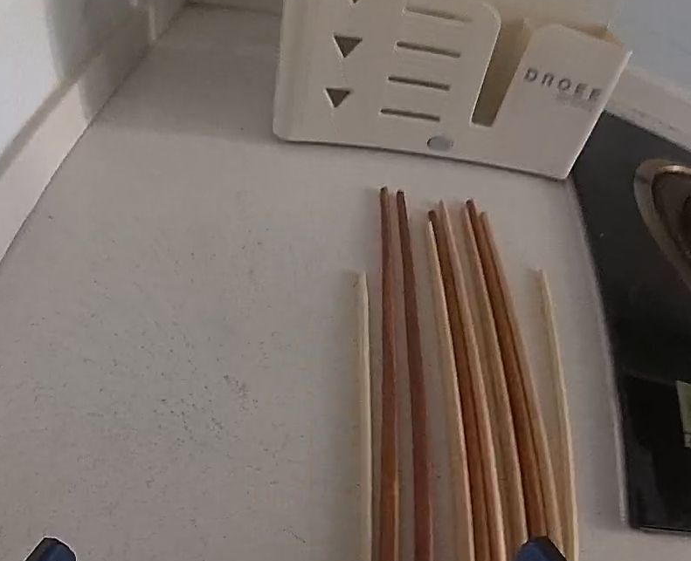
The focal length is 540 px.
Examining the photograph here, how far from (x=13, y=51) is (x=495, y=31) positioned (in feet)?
0.865

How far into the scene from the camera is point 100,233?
270mm

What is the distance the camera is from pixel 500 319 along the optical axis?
10.74 inches

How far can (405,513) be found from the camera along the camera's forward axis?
202 mm

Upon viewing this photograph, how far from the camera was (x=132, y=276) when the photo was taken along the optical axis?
25.5 cm

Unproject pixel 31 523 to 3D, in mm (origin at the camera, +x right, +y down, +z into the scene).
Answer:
(-125, 92, 171)

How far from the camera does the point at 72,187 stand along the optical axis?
0.953 feet

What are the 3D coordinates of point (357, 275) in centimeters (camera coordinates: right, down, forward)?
(0.6, -0.3, 27.8)

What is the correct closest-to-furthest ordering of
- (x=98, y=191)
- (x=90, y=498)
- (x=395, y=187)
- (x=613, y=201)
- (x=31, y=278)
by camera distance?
(x=90, y=498)
(x=31, y=278)
(x=98, y=191)
(x=395, y=187)
(x=613, y=201)

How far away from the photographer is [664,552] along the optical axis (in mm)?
208

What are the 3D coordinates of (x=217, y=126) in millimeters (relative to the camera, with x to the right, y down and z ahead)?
(-81, -105, 342)

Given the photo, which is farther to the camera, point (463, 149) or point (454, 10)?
point (463, 149)

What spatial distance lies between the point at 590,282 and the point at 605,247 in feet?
0.114

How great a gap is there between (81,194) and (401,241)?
0.186 m

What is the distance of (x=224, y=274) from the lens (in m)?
0.264

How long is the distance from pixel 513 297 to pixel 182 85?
0.276 m

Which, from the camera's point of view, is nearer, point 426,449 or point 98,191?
point 426,449

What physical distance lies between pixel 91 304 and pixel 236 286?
7.2cm

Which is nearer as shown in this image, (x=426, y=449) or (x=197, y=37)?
(x=426, y=449)

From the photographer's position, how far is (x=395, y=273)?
0.926ft

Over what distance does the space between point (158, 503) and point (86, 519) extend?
3.1 centimetres

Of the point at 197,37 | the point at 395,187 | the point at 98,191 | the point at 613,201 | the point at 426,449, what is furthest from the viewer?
the point at 197,37

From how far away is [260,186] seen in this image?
0.310 metres
